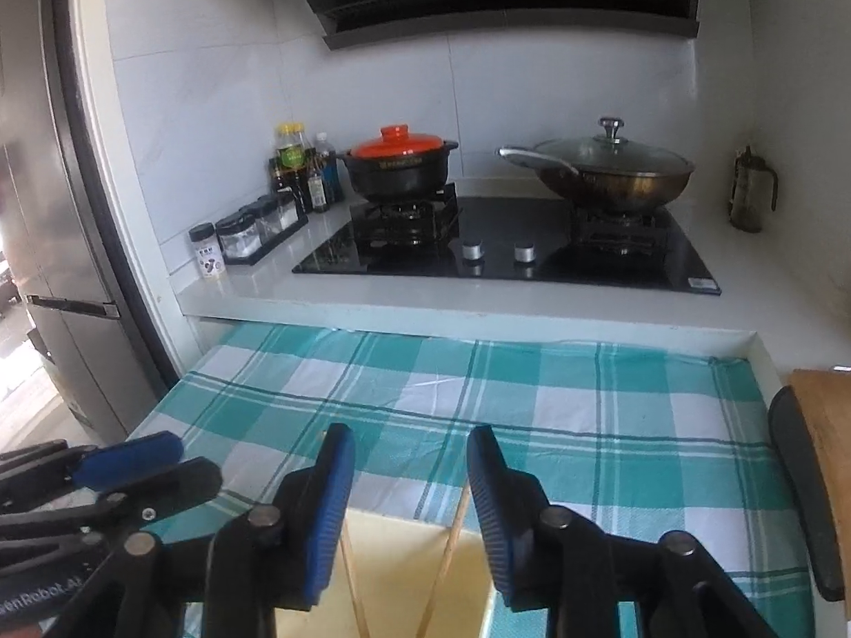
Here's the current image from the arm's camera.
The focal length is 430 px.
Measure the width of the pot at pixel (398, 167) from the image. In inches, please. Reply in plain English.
The pot at pixel (398, 167) measures 7.9 inches across.
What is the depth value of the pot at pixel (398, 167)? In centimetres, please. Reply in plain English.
The pot at pixel (398, 167) appears at a camera distance of 74.9 centimetres.
